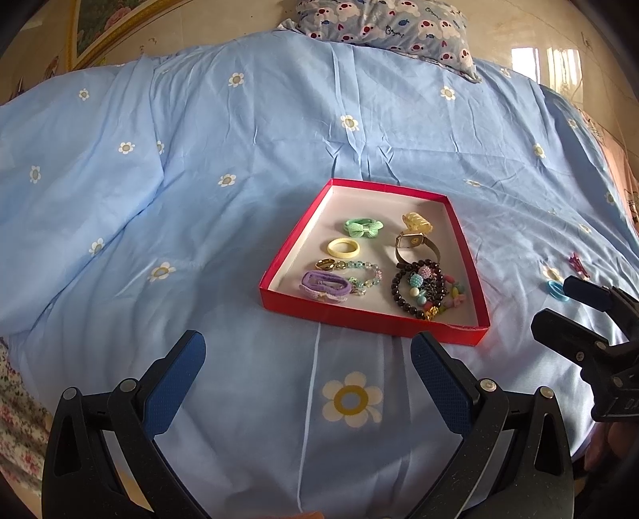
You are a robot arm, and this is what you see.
How far from the point at (385,303) is the point at (341,130)?
[1] 92.3cm
[2] 44.9cm
2

Which one is less deep in the scene, the point at (226,186) or the point at (314,343)?
[1] the point at (314,343)
[2] the point at (226,186)
1

Camera-to-point at (372,345) range?
[1] 40.0cm
[2] 81.5cm
[3] 19.7cm
[4] 9.7cm
3

How far do you reckon the point at (314,343) is from the point at (320,243)?
[1] 7.3cm
[2] 14.3cm
[3] 3.7cm
2

From this vantage point, how far off is the point at (341,130)?
[1] 218.3cm
[2] 105.7cm
[3] 51.2cm
3

Does the point at (385,303) sit beyond the 40cm mark from the camera?
[1] Yes
[2] No
2

